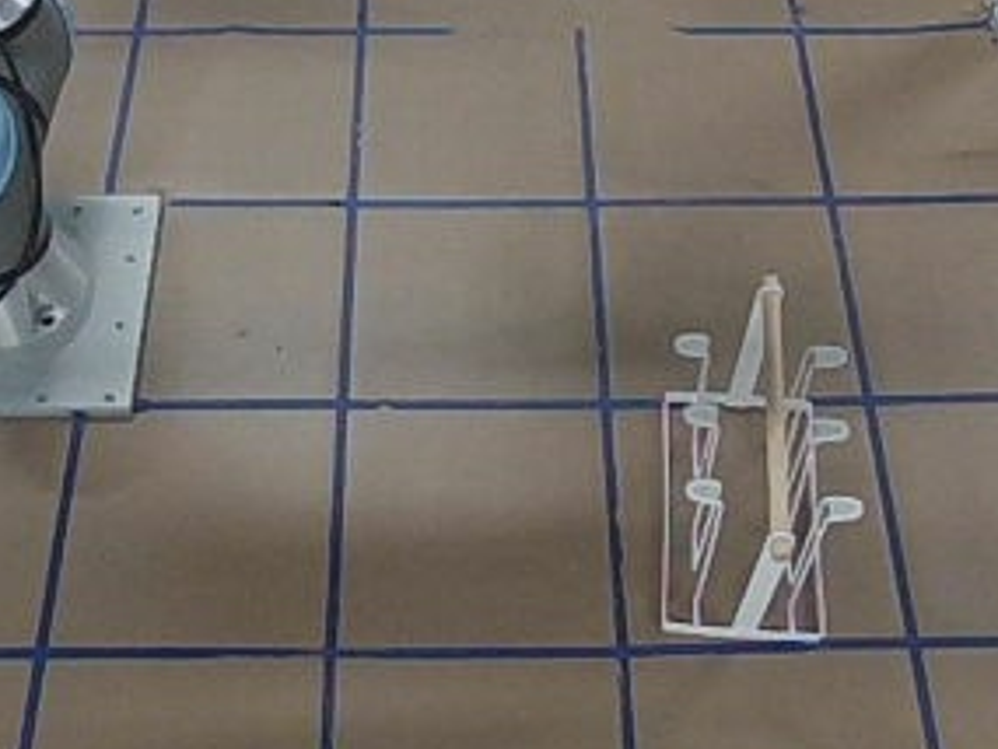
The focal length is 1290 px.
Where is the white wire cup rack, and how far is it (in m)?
(740, 505), 1.119 m
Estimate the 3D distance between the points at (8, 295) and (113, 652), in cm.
33.5
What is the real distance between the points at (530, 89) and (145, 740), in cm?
78.0
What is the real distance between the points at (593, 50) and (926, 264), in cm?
42.7
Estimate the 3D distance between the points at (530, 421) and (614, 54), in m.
0.48
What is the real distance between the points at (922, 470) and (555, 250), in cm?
40.3
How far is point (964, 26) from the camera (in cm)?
140.5
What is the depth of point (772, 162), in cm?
131.7
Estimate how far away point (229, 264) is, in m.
1.26
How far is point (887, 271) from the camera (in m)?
1.25
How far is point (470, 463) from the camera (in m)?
1.15
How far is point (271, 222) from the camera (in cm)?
128.7
